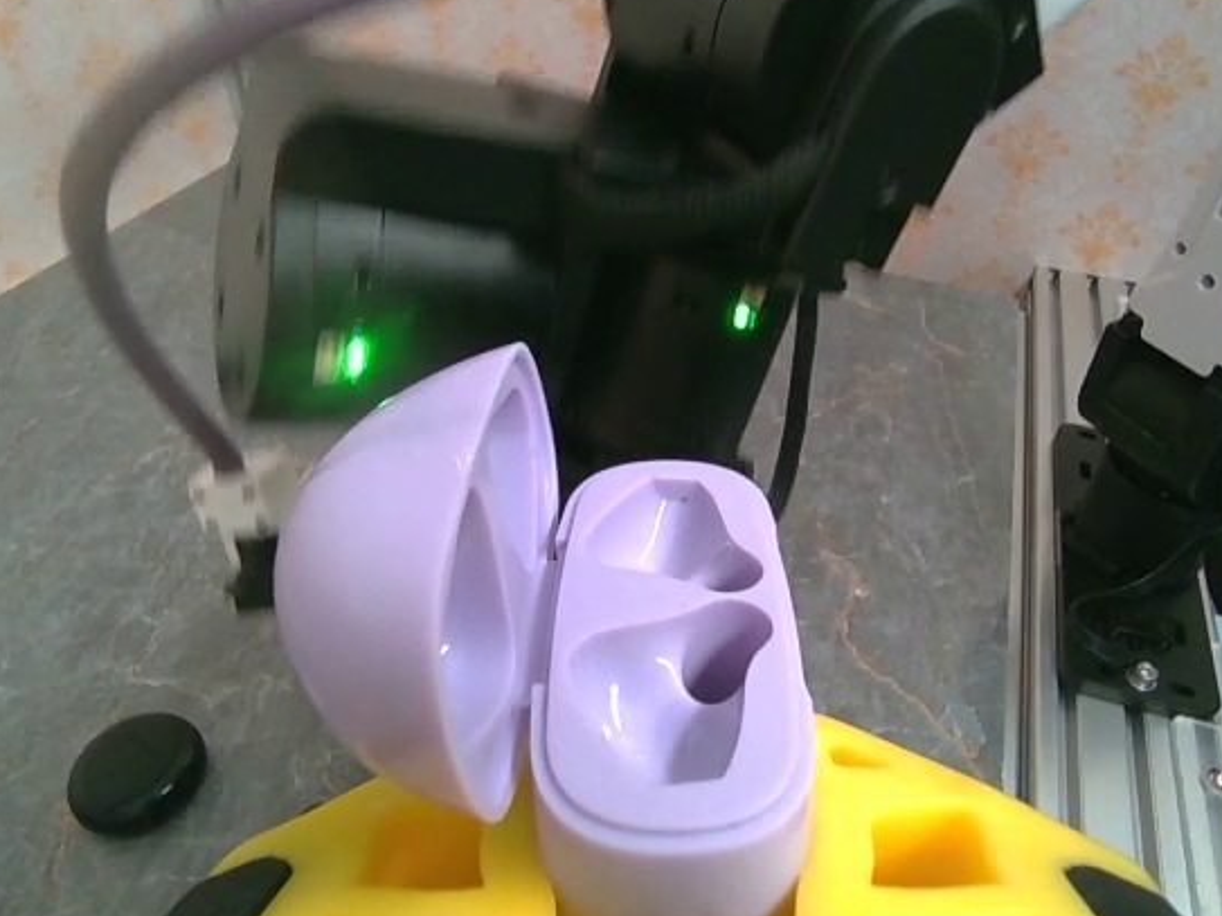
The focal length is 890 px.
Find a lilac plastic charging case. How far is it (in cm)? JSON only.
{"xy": [685, 818], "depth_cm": 5.5}
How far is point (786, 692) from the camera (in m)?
0.07
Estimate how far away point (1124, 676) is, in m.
0.41
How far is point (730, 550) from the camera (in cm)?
8.0
